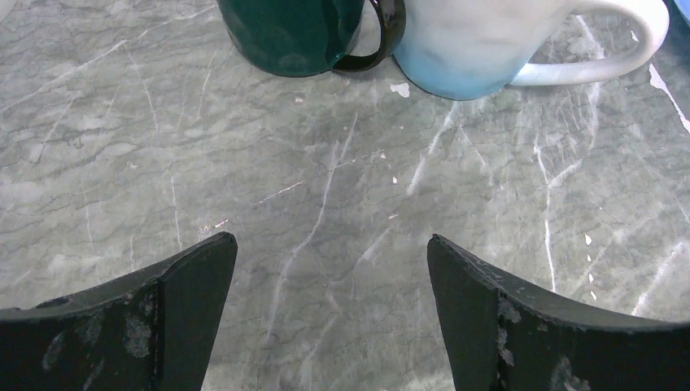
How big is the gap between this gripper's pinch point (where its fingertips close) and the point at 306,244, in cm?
3.3

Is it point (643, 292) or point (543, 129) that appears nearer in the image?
point (643, 292)

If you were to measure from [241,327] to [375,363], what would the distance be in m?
0.07

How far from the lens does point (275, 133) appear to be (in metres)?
0.20

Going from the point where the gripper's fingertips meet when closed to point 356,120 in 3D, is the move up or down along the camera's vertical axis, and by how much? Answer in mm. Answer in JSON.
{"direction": "up", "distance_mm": 63}

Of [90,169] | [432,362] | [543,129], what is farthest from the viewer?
[543,129]

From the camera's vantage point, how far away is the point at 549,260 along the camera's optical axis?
0.19 m

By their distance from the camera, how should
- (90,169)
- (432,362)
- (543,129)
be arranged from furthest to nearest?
(543,129), (90,169), (432,362)

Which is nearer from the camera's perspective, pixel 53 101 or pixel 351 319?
pixel 351 319

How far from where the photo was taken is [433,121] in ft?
0.69

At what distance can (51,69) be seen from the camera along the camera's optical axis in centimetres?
20.5

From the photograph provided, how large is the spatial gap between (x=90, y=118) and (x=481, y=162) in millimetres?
224

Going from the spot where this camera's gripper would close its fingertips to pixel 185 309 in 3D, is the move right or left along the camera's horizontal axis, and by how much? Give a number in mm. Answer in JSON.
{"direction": "left", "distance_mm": 41}

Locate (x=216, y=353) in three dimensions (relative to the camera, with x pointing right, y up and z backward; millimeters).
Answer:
(-58, -71, -159)

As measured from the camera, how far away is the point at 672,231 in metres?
0.20

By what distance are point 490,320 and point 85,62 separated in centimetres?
25.3

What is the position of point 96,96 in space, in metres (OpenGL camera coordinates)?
(-0.143, 0.058, -0.201)

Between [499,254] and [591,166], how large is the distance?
0.281 feet

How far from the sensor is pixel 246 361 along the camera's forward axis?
0.520 ft

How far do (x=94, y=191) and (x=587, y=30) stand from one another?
332mm

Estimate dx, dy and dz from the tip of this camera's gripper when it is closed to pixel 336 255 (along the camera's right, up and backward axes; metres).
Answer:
(0.002, -0.012, -0.029)

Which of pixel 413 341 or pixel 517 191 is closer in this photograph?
pixel 413 341

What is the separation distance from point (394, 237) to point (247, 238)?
7.5cm

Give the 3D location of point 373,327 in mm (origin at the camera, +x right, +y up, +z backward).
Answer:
(14, -62, -168)

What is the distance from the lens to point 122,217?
0.18 metres

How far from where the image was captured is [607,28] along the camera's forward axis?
0.819 ft

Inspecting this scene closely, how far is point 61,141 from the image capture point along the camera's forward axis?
0.19m
